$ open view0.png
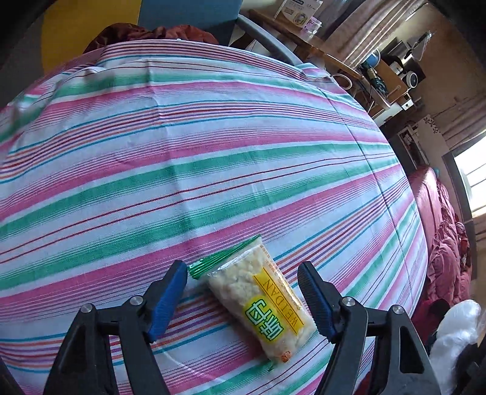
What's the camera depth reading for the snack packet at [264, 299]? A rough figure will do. about 4 in
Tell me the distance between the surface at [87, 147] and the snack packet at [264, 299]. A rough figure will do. about 8 in
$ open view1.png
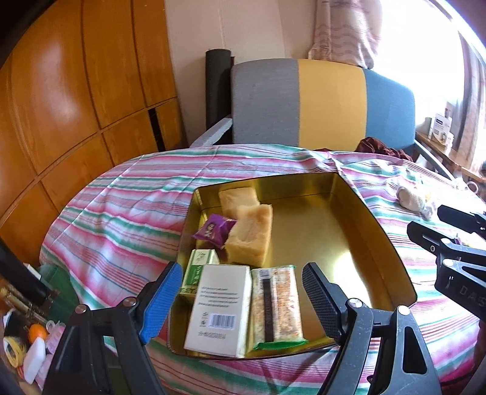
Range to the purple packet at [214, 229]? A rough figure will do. about 11 in
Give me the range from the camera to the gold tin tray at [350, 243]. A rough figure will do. about 10 in
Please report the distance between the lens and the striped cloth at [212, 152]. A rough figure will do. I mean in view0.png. about 6 in
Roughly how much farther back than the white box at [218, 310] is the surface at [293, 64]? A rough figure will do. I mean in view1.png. about 23 in
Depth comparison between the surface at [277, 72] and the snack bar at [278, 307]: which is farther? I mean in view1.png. the surface at [277, 72]
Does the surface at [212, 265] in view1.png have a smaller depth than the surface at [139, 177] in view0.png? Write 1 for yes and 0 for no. 0
